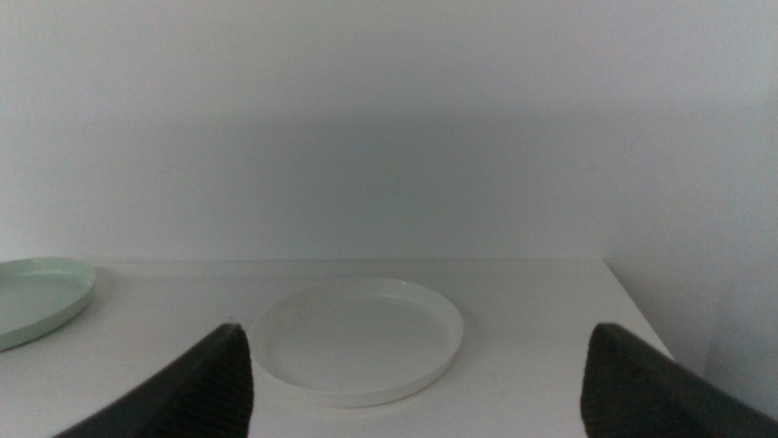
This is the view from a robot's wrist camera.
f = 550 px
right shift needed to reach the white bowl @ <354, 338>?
No
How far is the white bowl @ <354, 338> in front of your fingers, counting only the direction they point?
~13.0 inches
